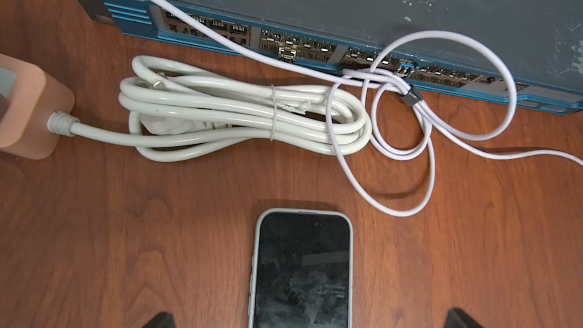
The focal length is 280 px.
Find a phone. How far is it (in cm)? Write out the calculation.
Pixel: (300, 283)
Opposite edges: (249, 305), (351, 307)
Size in the image = √((351 - 249)² + (307 - 305)²) = 102 px
True size ≈ 7.4 cm
Distance = focal length × true size / size in the image = 280 × 7.4 / 102 = 20.3 cm
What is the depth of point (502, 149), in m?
0.29
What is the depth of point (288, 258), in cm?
20.4
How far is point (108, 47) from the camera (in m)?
0.20
